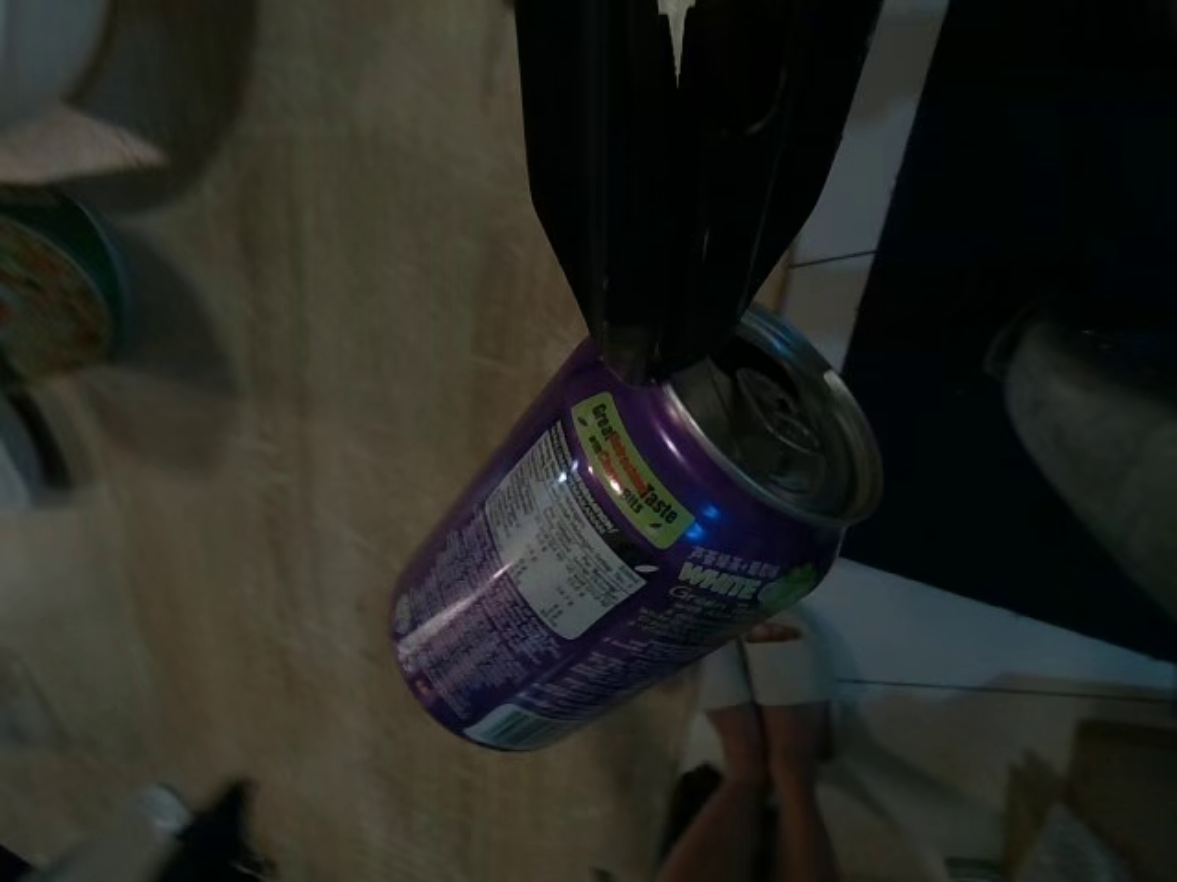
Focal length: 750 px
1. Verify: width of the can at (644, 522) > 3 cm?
yep
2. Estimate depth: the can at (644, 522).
11.8 cm
